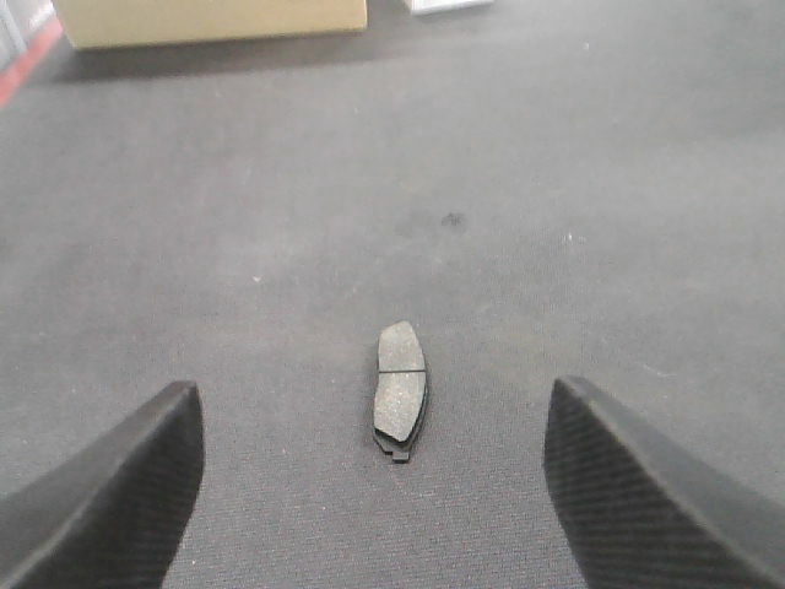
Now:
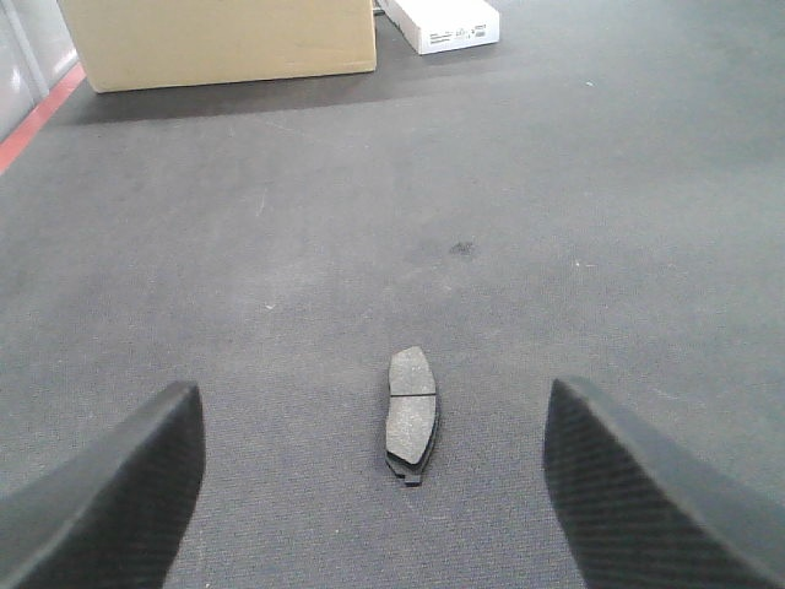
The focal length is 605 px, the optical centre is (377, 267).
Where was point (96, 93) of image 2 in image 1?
[74, 50]
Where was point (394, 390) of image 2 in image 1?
[382, 366]
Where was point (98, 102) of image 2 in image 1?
[77, 59]
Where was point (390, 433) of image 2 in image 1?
[378, 410]
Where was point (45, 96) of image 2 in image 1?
[22, 52]
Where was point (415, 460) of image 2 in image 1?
[403, 437]
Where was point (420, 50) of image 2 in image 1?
[412, 7]
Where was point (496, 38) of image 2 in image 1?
[490, 1]
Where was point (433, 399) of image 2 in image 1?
[422, 375]
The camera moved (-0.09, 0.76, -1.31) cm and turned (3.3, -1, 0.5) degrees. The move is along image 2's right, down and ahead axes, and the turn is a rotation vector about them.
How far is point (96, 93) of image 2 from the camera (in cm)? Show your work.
Same point in image 1: (74, 50)
Lens distortion: small
Without the rotation = (74, 50) rotated by (-3.3, 1, -0.5) degrees = (91, 93)
Shift in x = 91 - 96 = -5 px, too small to triangulate
Depth by eye ≈ 87.8 cm
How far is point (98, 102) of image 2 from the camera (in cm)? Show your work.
Same point in image 1: (77, 59)
Lens distortion: small
Without the rotation = (77, 59) rotated by (-3.3, 1, -0.5) degrees = (94, 101)
Shift in x = 94 - 98 = -4 px, too small to triangulate
Depth by eye ≈ 85.7 cm
